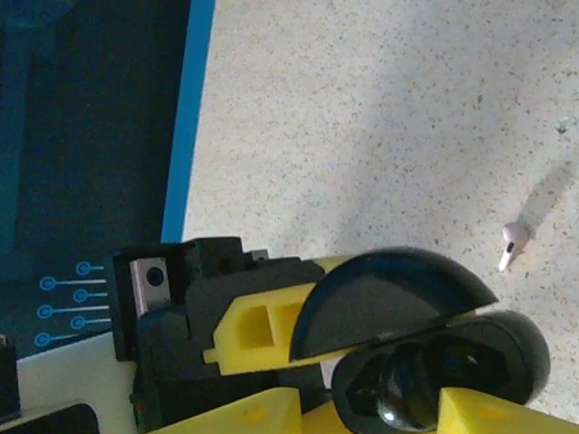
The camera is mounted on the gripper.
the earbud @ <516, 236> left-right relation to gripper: right
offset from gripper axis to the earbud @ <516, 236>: 9.6 centimeters to the right, 7.4 centimeters down
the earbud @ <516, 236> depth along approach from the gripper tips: 21.2 centimeters
